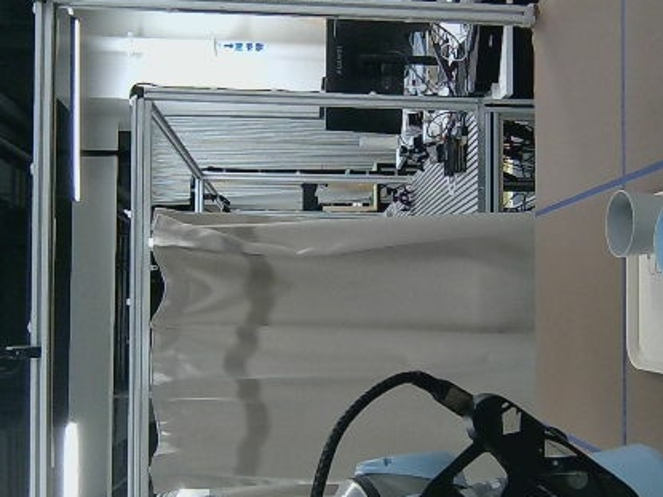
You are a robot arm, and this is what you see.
<question>Is the gap between the camera and pixel x=358, y=258 smaller than 1 metre?
(A) No
(B) Yes</question>
<answer>(A)</answer>
<question>Can you estimate how far pixel x=381, y=294 is from pixel x=358, y=258?
(A) 0.17 metres
(B) 0.12 metres</question>
<answer>(B)</answer>
<question>From the camera's point of view, is pixel x=381, y=294 or pixel x=606, y=139 farther away?
(A) pixel x=606, y=139
(B) pixel x=381, y=294</question>
<answer>(B)</answer>
<question>Would you say pixel x=518, y=294 lies more than 1 metre from where the camera is?
(A) No
(B) Yes</question>
<answer>(B)</answer>
<question>Give the depth of pixel x=516, y=82 relative to the camera.
(A) 2.04 metres
(B) 1.24 metres
(C) 0.45 metres
(D) 0.75 metres</question>
<answer>(A)</answer>
